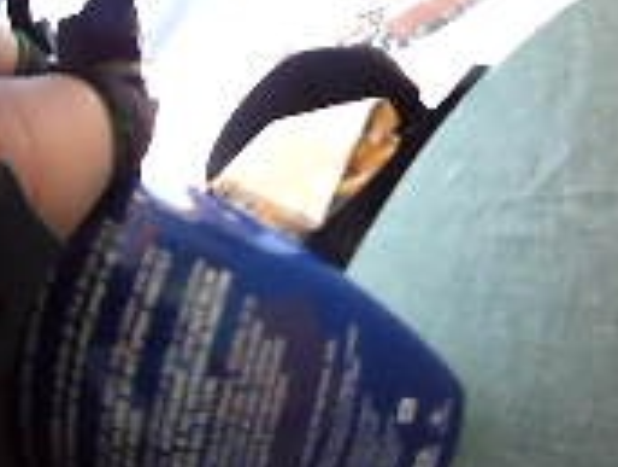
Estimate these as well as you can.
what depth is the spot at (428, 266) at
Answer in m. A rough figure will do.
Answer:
Around 0.19 meters.
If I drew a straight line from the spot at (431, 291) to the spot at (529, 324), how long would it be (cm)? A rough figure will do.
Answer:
Roughly 7 centimeters in a straight line.
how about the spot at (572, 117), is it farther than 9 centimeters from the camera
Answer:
yes
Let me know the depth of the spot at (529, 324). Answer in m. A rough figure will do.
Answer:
Depth: 0.11 meters.
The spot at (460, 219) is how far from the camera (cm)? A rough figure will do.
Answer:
Its depth is about 18 centimeters.
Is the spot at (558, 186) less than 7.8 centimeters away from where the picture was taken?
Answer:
no
